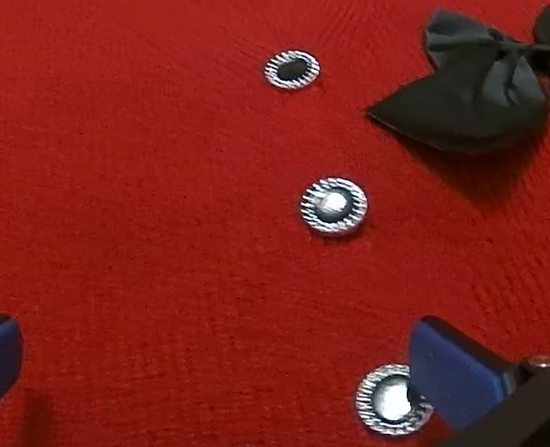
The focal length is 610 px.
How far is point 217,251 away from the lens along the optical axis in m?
0.201

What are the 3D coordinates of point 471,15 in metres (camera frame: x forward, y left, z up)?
(0.291, -0.102, 0.104)

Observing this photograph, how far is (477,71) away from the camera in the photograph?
0.256 meters

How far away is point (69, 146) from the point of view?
221 millimetres

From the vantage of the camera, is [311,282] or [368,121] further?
[368,121]

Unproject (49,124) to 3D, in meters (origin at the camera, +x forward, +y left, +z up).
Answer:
(0.227, 0.088, 0.038)

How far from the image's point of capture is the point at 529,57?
26.5cm

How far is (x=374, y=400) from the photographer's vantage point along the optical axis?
0.174 m

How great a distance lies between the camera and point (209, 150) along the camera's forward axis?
226mm

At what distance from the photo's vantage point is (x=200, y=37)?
0.872ft

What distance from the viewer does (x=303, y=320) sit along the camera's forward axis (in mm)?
190

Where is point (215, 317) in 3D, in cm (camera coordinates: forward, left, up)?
(18.8, 1.8, -2.9)

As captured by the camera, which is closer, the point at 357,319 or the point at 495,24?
the point at 357,319

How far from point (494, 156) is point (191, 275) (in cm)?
12.7

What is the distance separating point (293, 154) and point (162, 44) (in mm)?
85

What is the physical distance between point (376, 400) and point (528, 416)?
3.75 inches

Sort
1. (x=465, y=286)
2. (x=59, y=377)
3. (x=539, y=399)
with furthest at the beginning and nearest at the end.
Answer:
(x=465, y=286)
(x=59, y=377)
(x=539, y=399)

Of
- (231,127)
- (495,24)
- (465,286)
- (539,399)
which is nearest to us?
(539,399)

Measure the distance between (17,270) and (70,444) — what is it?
6.2cm

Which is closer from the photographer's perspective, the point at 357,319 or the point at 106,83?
the point at 357,319

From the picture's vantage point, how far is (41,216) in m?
0.202

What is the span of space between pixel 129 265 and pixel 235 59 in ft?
0.358

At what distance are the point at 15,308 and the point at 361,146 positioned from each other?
0.136 metres
